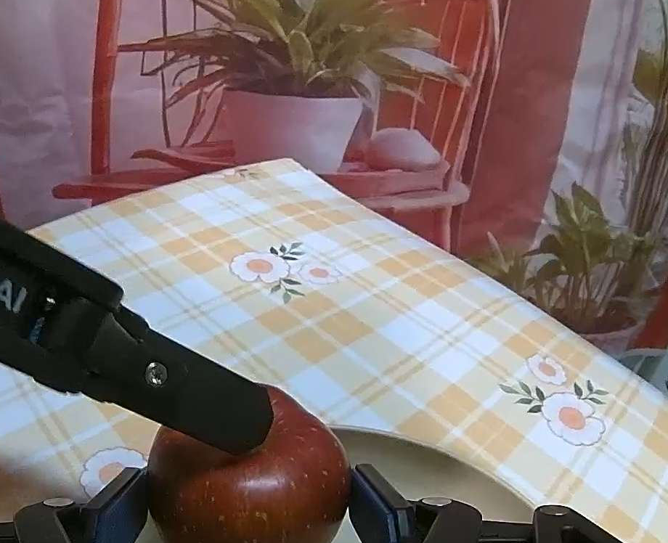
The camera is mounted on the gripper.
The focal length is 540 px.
Distance from the spot at x=379, y=518 to the spot at x=542, y=284?
[A] 0.323 metres
[B] 1.430 metres
[C] 3.008 metres
[D] 0.680 metres
D
Measure the straight-line distance from the spot at x=287, y=471 to the spot at x=616, y=264.
[A] 0.734 metres
[B] 1.444 metres
[C] 0.190 metres
[D] 0.373 metres
A
which is nearer, the spot at x=377, y=448 or the spot at x=616, y=264
[A] the spot at x=377, y=448
[B] the spot at x=616, y=264
A
Distance, the spot at x=377, y=448 to the spot at x=649, y=179?
[A] 0.654 metres
[B] 0.379 metres
A
What depth does the camera see the spot at x=542, y=284 at?
[A] 0.464 metres
[B] 1.748 metres
[C] 1.123 metres
[D] 0.721 metres
D
